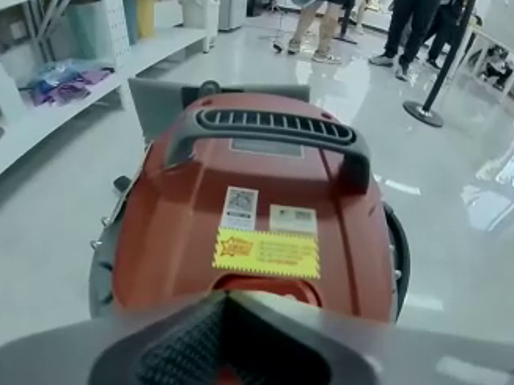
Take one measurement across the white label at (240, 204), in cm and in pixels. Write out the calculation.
Physical size ≈ 2.7 cm
Edge pixels: (237, 229), (243, 187)
Size in pixels = √((243 − 237)² + (229 − 187)²) = 42 px
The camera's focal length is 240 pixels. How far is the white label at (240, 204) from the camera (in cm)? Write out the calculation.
Distance = focal length × physical size ÷ size in pixels = 240 × 2.7 ÷ 42 = 15.4 cm
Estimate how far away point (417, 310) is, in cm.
45.1
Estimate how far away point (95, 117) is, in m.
0.96
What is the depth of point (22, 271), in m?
0.47
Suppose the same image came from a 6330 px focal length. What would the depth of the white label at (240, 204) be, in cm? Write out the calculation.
Distance = focal length × physical size ÷ size in pixels = 6330 × 2.7 ÷ 42 = 406.9 cm
